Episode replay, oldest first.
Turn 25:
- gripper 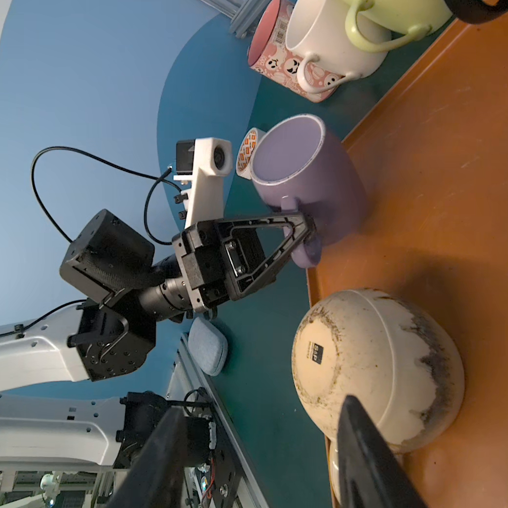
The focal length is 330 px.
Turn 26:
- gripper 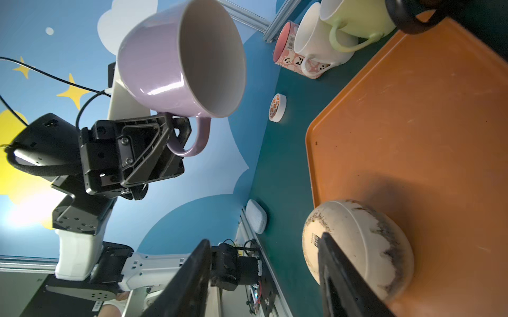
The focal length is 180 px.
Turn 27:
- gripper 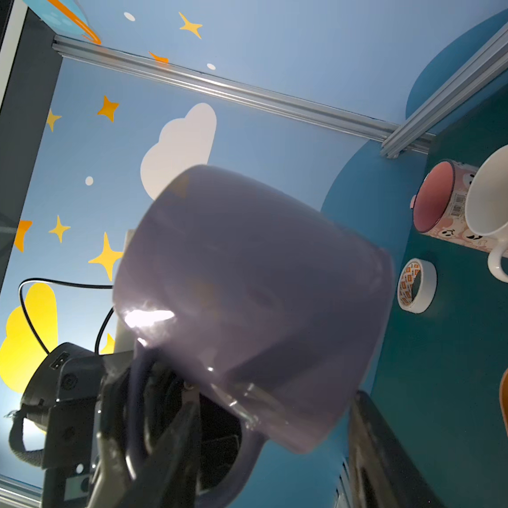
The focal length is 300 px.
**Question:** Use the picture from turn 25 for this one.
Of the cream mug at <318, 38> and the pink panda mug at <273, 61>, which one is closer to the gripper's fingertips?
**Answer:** The cream mug.

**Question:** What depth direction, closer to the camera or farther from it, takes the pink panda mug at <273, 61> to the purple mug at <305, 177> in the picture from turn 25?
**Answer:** Closer.

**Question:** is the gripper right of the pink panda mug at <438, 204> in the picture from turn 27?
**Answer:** No.

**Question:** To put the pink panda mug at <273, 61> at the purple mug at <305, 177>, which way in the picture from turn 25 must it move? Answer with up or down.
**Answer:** Down.

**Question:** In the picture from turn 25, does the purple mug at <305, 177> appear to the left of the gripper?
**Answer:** No.

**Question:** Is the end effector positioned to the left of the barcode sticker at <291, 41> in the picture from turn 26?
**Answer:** Yes.

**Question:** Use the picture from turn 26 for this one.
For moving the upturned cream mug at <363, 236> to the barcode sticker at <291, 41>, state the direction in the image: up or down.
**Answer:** Up.

